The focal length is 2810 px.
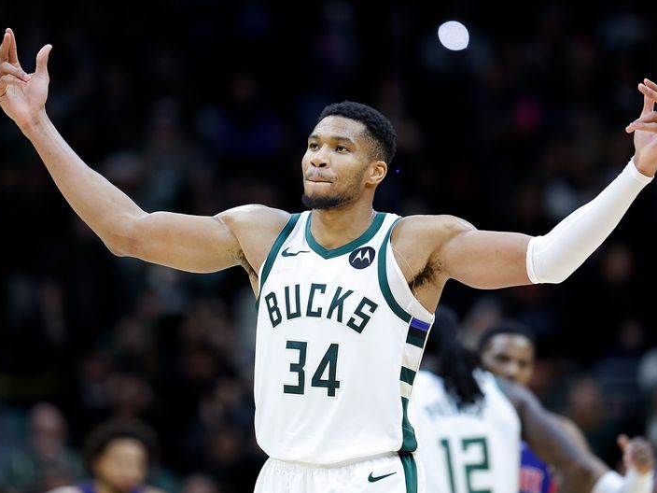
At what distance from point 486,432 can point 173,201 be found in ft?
43.0

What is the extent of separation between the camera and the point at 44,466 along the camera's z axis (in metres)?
22.5

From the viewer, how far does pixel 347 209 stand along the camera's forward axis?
11.2 meters

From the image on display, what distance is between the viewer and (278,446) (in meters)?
10.8

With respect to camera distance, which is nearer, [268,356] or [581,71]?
[268,356]

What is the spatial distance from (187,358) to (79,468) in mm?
2405

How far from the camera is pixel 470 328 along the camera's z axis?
2447 centimetres

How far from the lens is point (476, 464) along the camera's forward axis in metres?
14.4

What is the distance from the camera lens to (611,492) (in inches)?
596

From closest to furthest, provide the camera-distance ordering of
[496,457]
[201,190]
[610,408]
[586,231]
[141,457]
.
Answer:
1. [586,231]
2. [496,457]
3. [141,457]
4. [610,408]
5. [201,190]

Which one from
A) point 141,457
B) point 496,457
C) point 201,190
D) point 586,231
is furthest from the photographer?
point 201,190

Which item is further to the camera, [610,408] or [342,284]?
[610,408]

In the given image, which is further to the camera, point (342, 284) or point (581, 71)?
point (581, 71)

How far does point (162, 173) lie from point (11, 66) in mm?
16434

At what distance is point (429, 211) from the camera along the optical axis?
2658 cm

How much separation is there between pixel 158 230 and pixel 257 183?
640 inches

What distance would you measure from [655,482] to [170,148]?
846 cm

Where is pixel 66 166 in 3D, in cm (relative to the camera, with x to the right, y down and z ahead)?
(-106, -32, 1132)

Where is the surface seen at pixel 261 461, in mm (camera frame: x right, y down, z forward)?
(-556, 1792, 23375)

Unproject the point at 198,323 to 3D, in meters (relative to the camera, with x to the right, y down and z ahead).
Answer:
(-1.19, 0.71, 25.72)

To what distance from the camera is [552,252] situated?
10.3 m

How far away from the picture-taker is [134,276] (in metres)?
26.7

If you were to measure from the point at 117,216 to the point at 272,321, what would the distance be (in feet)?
2.82
